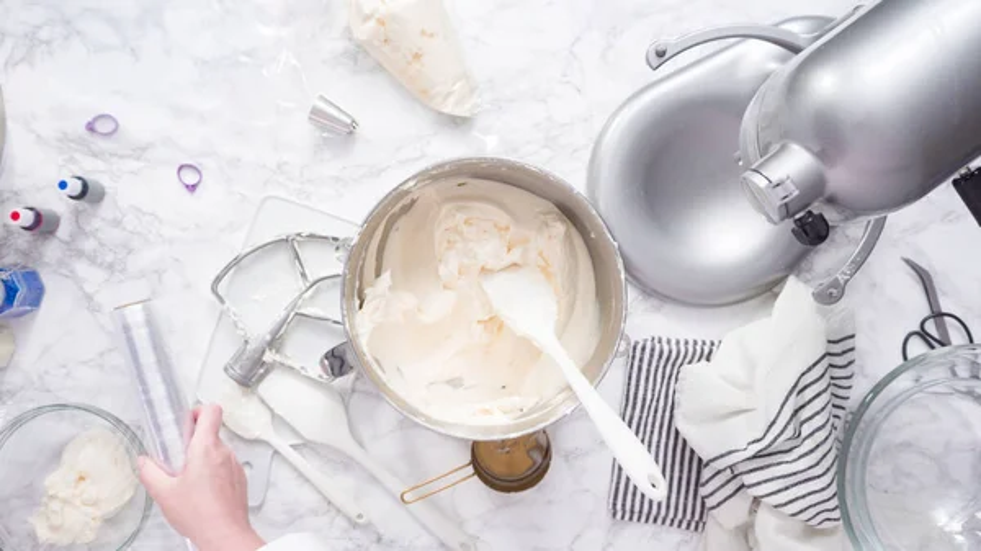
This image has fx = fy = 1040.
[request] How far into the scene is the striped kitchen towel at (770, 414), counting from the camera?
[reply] 33.4in
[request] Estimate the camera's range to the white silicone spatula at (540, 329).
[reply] 31.7in
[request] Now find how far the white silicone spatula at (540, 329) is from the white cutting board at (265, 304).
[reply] 10.4in
